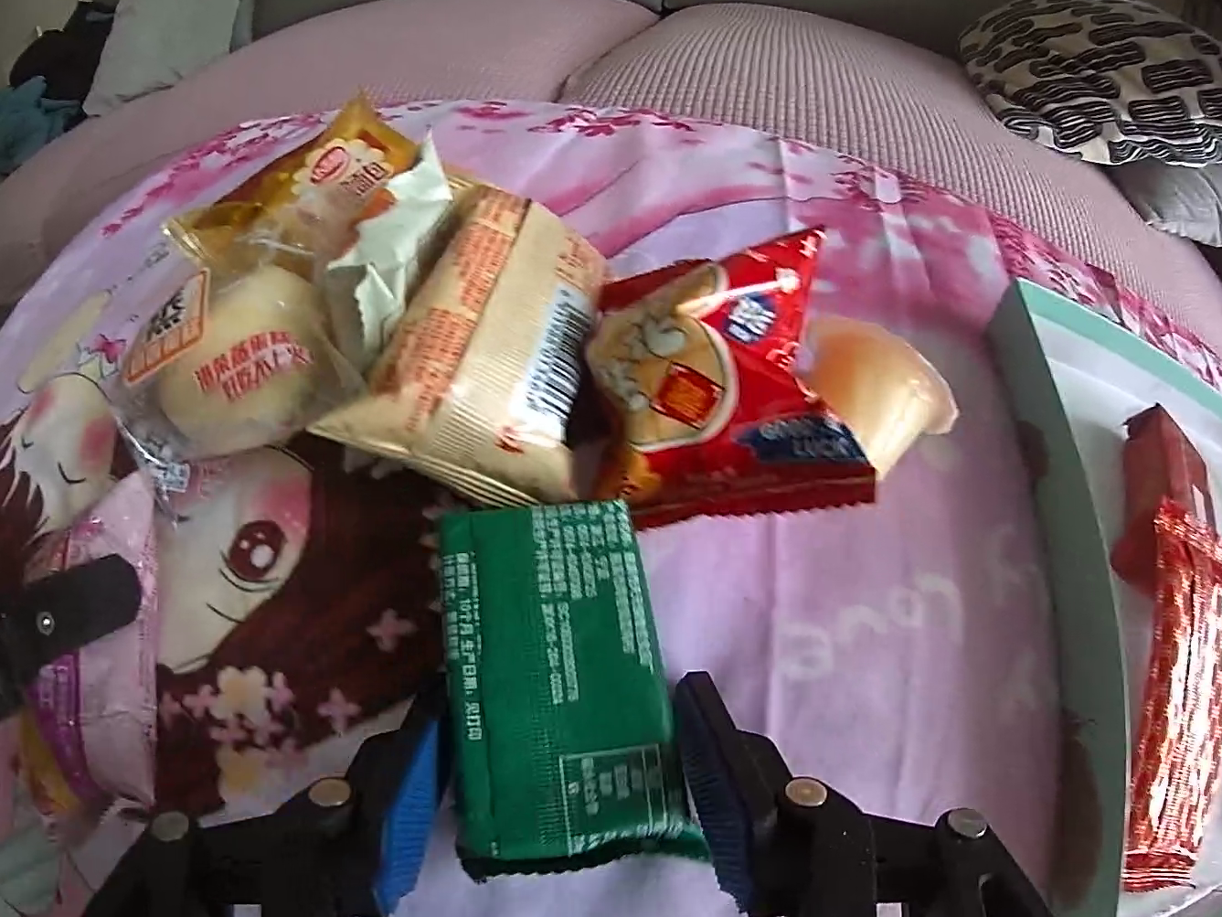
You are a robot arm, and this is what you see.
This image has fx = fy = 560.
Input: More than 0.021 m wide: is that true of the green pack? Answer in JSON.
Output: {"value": true}
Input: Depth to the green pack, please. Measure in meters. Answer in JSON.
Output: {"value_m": 0.099}
